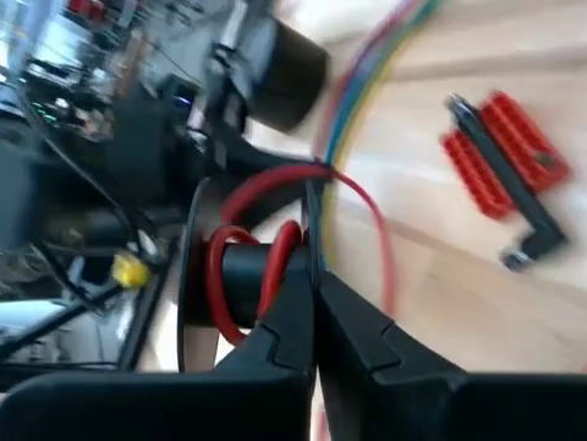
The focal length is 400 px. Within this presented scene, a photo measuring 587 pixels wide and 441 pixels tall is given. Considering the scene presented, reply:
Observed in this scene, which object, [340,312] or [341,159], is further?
[341,159]

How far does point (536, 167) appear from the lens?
0.206m

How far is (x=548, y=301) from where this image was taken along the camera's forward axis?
19.9cm

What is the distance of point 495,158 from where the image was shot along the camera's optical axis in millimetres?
221

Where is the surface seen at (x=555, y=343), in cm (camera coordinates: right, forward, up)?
(12.4, 19.2, -5.8)

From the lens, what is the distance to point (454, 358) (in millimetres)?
229

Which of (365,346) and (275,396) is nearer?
(275,396)

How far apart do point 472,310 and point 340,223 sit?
0.452ft

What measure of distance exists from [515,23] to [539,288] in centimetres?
16.8

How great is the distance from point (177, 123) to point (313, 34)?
0.286 metres

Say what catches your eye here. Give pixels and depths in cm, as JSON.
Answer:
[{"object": "small black-and-red coil", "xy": [243, 275], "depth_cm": 11.7}, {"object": "red turns", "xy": [283, 251], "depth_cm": 11.5}]

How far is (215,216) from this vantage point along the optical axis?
135mm

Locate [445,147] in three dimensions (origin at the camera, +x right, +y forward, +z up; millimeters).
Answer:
(96, 255, 46)

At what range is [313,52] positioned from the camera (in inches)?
16.28

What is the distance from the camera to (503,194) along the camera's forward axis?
218 millimetres

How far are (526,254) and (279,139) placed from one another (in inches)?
12.68

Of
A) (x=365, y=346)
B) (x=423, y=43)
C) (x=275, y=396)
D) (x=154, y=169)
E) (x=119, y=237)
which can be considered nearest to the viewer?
(x=275, y=396)

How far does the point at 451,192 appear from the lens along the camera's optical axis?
26.0 centimetres
